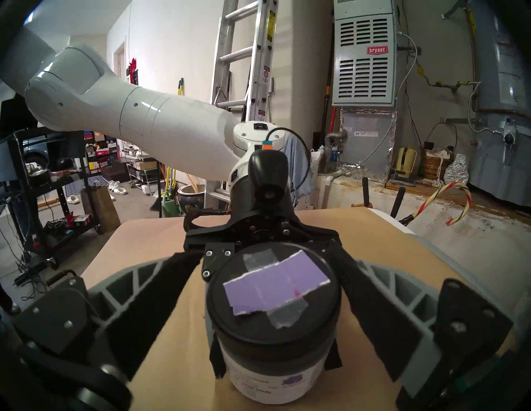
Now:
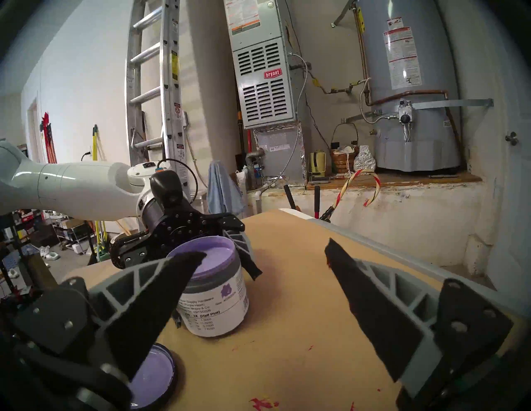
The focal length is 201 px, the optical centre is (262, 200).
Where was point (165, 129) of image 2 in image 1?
[250, 92]
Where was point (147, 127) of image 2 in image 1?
[231, 88]
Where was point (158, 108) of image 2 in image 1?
[246, 69]
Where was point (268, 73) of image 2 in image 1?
[372, 49]
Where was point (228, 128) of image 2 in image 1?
[313, 102]
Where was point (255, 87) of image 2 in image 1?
[354, 61]
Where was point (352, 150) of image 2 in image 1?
[447, 156]
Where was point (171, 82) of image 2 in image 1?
[265, 44]
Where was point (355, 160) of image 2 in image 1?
[448, 169]
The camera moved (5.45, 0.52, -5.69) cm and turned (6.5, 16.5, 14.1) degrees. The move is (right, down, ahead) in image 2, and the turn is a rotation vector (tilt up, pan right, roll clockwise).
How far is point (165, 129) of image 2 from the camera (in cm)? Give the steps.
Same point in image 1: (250, 92)
Lens distortion: small
With the camera's turn undone = (250, 92) rotated by (-6.5, -16.5, -14.1) degrees = (167, 126)
Parallax in y = 126 - 129 = -3 px, too small to triangulate
Depth ~ 111.0 cm
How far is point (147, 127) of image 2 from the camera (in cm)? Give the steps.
Same point in image 1: (231, 88)
Lens distortion: too large to triangulate
Depth ~ 155.5 cm
